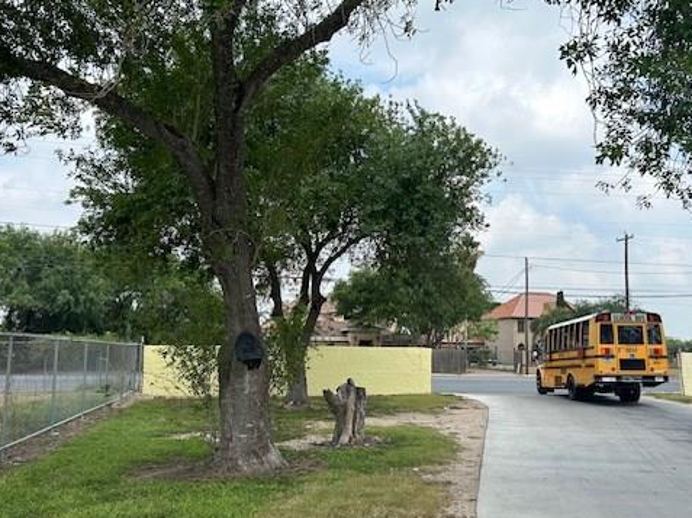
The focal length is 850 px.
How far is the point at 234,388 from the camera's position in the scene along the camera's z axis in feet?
34.6

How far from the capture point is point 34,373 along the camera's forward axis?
1434 cm

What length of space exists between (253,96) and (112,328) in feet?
147

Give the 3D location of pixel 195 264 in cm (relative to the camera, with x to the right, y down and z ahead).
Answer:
(-340, 13, 1930)

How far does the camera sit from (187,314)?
38.5 ft

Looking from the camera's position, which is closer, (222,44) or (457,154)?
(222,44)

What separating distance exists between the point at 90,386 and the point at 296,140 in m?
9.99

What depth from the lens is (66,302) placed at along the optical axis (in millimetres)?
50434

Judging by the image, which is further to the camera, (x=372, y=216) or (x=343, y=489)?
(x=372, y=216)

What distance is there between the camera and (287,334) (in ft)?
40.7

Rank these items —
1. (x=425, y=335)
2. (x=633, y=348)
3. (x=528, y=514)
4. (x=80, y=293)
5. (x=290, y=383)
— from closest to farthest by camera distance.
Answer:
(x=528, y=514) → (x=290, y=383) → (x=633, y=348) → (x=80, y=293) → (x=425, y=335)

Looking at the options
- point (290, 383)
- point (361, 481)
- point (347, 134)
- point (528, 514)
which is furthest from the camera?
point (347, 134)

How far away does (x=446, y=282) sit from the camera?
77.2ft

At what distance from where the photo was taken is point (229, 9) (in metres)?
9.19

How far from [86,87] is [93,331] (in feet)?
149

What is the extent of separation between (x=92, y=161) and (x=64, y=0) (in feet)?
30.3

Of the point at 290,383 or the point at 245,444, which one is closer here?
the point at 245,444

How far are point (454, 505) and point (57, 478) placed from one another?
16.1 ft

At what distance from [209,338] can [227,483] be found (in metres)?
2.44

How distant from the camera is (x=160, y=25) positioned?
10.2 m

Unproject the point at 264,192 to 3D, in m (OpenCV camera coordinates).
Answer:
(-1.17, -0.96, 12.37)

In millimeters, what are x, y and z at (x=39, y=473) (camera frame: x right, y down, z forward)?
(-3841, 2698, 10750)

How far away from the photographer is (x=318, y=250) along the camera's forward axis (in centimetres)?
2257
